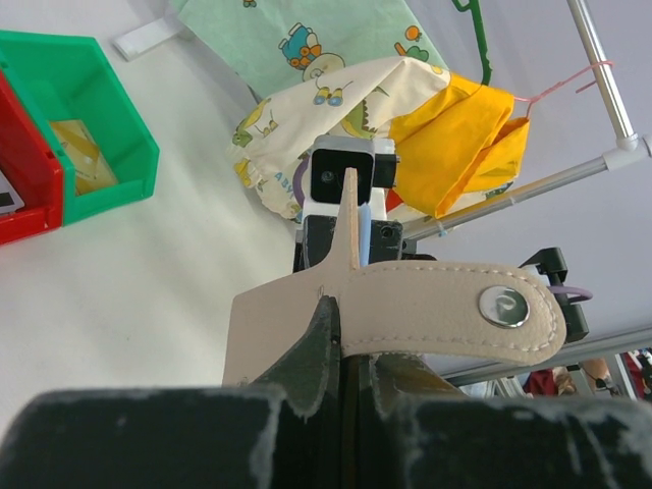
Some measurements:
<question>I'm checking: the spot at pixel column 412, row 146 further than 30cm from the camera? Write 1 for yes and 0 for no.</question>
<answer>1</answer>
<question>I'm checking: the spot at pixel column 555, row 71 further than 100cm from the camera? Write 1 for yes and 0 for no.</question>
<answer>0</answer>
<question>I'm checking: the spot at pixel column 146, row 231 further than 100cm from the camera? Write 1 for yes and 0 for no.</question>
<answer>0</answer>
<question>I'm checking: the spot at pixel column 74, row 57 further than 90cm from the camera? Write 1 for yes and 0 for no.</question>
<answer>0</answer>
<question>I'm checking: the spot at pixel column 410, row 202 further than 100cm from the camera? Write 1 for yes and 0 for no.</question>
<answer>0</answer>
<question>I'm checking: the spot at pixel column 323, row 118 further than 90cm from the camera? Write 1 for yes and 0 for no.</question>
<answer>0</answer>
